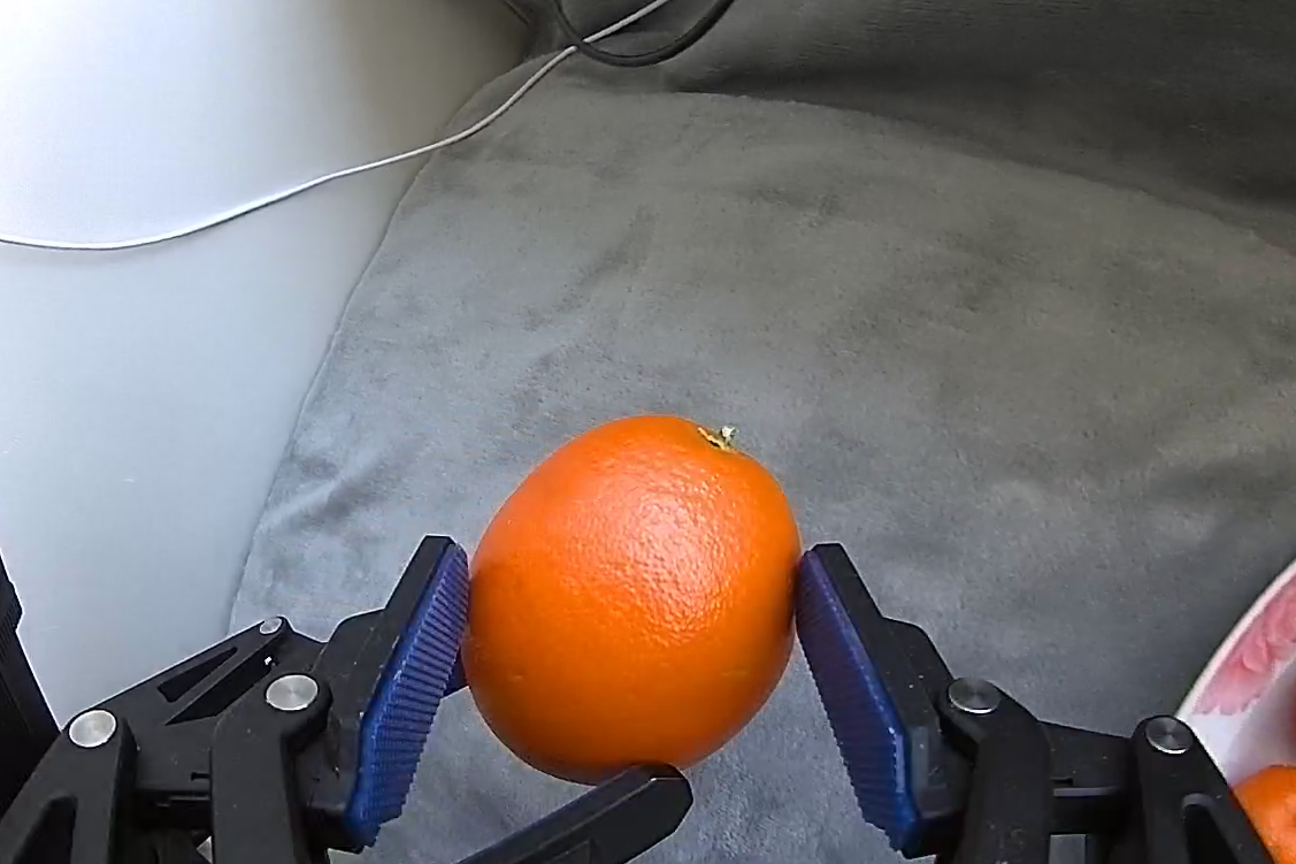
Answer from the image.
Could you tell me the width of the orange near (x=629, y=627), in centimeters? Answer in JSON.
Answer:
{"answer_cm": 5.4}
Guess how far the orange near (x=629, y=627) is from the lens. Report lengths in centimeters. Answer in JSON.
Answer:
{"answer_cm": 10.2}
